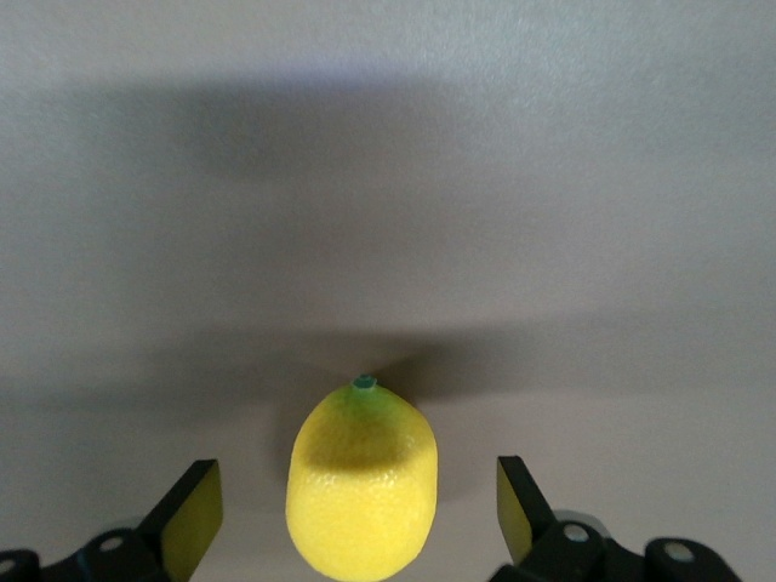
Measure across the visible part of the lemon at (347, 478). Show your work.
True size ≈ 5.7 cm
Endpoints: (288, 474), (438, 485)
Size in pixels = √((438 − 288)² + (485 − 474)²) = 150 px
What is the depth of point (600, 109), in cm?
16.0
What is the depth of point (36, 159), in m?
0.17
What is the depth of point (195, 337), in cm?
19.9
